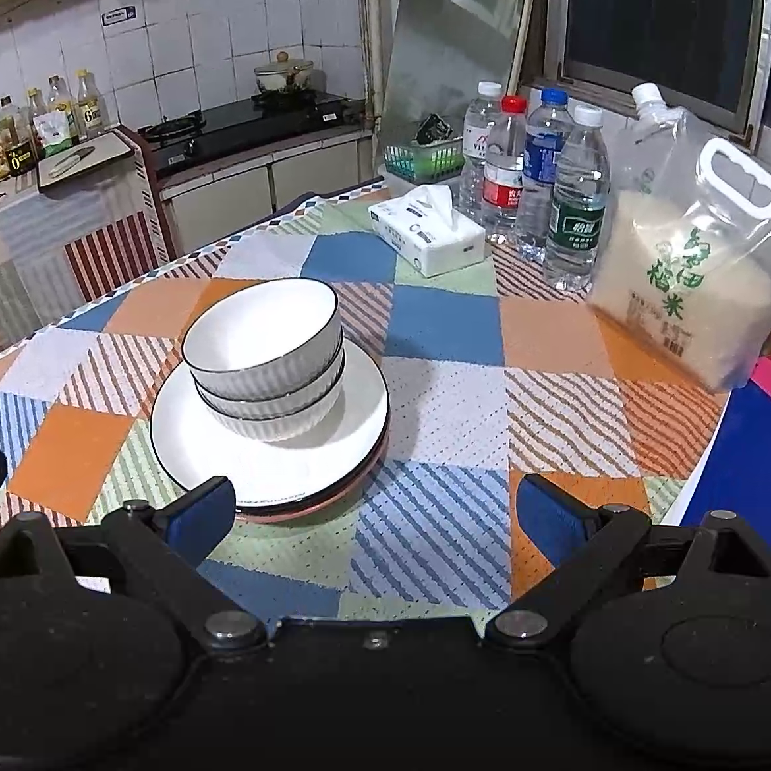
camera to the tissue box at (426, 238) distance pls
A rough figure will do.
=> Estimated at 0.57 meters.
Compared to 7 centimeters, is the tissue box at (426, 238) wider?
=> Yes
